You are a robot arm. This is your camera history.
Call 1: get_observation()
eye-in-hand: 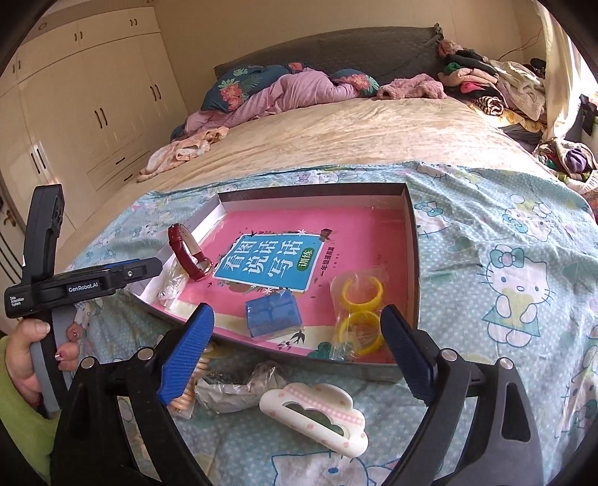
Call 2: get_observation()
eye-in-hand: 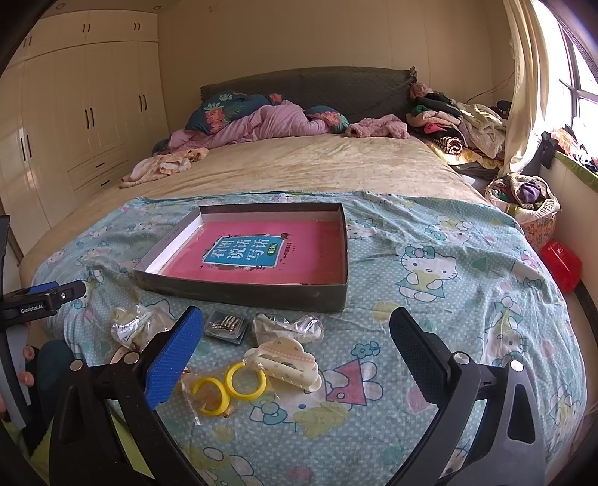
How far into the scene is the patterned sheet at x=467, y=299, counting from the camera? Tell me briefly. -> 23.4 cm from the camera.
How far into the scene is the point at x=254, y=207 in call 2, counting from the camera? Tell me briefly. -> Somewhere near 45.4 cm.
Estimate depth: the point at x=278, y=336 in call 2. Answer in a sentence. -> Its depth is about 21.5 cm.
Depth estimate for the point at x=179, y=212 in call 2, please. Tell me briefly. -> Roughly 53.7 cm.
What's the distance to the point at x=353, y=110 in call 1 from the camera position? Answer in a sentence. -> I'd say 89.0 cm.
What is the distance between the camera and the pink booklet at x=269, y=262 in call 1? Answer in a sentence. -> I'd estimate 25.5 cm.
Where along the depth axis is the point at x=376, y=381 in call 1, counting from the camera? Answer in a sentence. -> Its depth is about 14.1 cm.
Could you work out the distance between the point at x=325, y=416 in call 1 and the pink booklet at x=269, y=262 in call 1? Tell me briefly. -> Best guess: 17.3 cm.
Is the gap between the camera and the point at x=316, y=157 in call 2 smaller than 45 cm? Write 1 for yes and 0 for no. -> 0
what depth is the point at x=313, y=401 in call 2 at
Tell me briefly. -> Roughly 17.3 cm.
